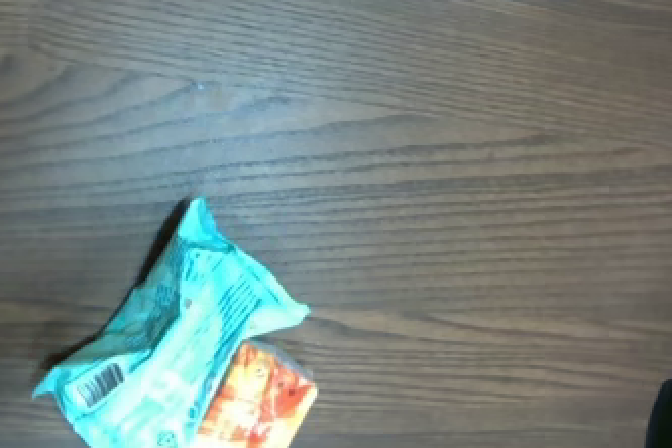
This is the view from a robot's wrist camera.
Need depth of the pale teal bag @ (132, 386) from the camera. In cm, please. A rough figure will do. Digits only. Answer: 32
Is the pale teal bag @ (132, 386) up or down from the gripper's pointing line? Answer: down
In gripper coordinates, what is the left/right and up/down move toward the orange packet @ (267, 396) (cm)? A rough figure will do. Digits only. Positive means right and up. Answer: -1, -18
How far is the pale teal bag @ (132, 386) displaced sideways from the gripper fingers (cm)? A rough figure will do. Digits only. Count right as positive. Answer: -8
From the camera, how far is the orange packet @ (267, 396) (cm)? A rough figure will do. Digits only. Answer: 34
